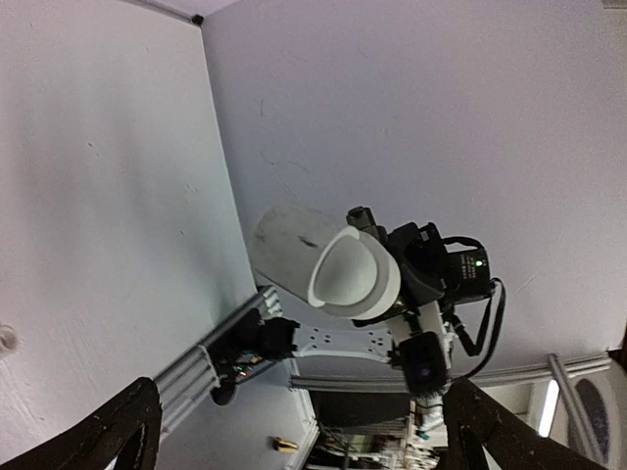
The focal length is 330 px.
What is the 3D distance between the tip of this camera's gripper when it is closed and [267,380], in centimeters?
79.5

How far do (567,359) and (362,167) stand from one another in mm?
723

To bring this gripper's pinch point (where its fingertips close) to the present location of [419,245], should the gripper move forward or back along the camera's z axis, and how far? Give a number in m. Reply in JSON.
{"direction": "forward", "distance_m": 0.177}

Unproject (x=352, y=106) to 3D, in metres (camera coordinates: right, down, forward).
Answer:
(0.102, -0.266, 0.683)

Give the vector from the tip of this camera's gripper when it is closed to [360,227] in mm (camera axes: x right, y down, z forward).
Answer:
(37, -53, 131)

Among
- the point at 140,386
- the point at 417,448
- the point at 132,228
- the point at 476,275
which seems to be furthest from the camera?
the point at 417,448

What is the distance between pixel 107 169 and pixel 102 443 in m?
0.511

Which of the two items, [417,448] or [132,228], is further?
[417,448]

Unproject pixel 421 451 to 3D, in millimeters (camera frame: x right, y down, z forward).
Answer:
(1027, 1956, 2364)

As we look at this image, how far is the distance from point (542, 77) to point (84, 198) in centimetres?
86.4

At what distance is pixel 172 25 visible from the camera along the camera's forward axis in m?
0.625

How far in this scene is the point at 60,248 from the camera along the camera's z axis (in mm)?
376

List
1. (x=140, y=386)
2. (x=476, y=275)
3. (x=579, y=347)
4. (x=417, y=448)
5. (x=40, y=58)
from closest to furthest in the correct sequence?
1. (x=140, y=386)
2. (x=476, y=275)
3. (x=40, y=58)
4. (x=579, y=347)
5. (x=417, y=448)

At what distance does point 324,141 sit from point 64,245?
55.6 centimetres

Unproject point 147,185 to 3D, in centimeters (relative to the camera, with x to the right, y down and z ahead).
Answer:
(-28.1, -7.8, 54.7)

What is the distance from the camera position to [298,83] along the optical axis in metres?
0.711

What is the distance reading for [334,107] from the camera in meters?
0.697

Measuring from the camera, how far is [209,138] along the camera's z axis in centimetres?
73.0

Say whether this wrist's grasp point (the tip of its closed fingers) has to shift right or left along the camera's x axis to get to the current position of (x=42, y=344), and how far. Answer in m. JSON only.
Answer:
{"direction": "left", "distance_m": 0.343}

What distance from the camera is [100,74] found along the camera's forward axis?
0.451 metres

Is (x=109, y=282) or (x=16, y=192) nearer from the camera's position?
(x=16, y=192)

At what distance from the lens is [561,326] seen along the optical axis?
61.6cm

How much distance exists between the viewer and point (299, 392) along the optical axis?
0.956 metres

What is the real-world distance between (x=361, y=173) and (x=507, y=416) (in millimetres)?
676

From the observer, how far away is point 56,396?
1.059 feet

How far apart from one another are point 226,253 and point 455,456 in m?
0.704

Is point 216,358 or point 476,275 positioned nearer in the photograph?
point 476,275
